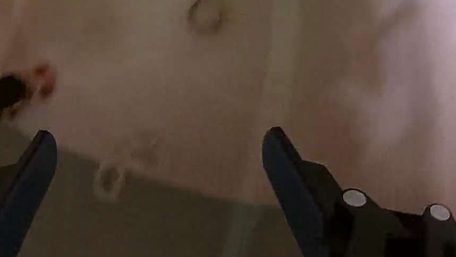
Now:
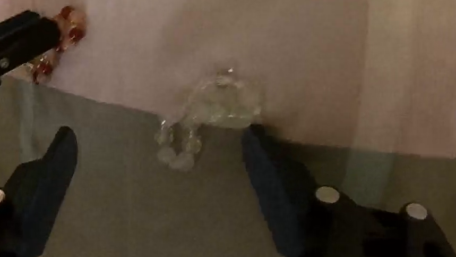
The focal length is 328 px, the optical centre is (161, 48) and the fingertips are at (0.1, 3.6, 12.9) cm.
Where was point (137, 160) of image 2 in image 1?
[76, 192]
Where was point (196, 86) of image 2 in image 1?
[129, 143]
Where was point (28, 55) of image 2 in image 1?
out of view
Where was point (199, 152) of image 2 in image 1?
[123, 192]
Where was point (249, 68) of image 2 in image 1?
[167, 137]
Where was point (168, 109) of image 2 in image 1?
[105, 157]
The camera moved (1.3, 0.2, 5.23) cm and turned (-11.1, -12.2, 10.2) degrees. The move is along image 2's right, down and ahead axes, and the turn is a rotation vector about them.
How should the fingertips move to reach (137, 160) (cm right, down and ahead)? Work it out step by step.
In image 1: (76, 192)
Lens distortion: too large to triangulate
Depth by eye ~ 15.2 cm
Right of the camera ~ -1.1 cm
Down from the camera ~ 5.4 cm
From the fingertips = (right, down, depth) - fingertips = (-1.1, 5.4, 15.2) - (0.1, 3.6, 12.9) = (-1.2, 1.8, 2.3) cm
If I closed now, would that point be between the fingertips? no
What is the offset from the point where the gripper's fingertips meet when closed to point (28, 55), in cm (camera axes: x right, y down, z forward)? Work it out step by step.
In image 1: out of view, so can't triangulate
Depth by eye ~ 17.1 cm
Right of the camera ~ -7.3 cm
Down from the camera ~ 0.4 cm
From the fingertips = (right, down, depth) - fingertips = (-7.3, 0.4, 17.1) - (0.1, 3.6, 12.9) = (-7.4, -3.2, 4.2) cm
If I closed now, would that point be between the fingertips? no
